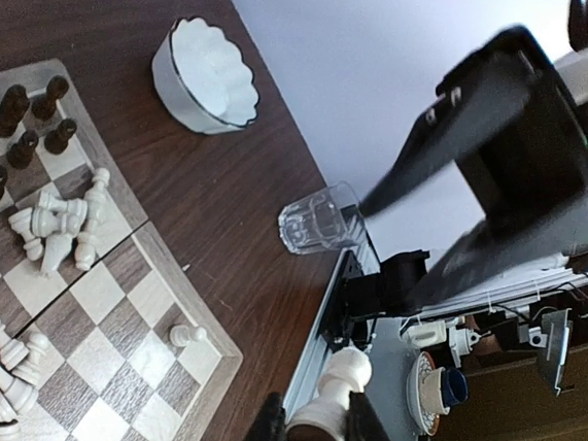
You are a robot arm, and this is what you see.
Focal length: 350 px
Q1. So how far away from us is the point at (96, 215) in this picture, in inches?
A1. approximately 7.4 in

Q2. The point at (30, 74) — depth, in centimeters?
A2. approximately 17.5 cm

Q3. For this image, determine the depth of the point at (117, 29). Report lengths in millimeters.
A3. approximately 282 mm

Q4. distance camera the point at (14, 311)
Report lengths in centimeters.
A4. approximately 14.0 cm

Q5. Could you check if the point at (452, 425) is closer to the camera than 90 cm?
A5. no

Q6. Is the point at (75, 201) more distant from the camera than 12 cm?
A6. yes

